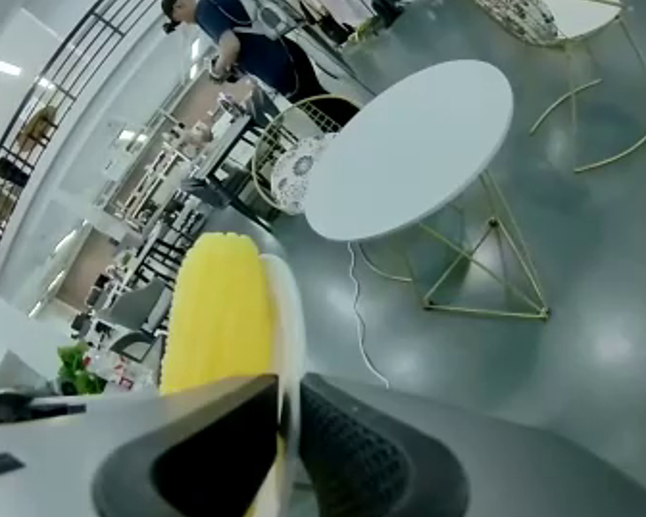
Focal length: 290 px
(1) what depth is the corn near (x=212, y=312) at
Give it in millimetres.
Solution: Its depth is about 118 mm.
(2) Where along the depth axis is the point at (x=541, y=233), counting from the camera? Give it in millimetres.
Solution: 854 mm.
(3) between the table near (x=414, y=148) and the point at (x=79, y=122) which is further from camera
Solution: It's the point at (x=79, y=122).
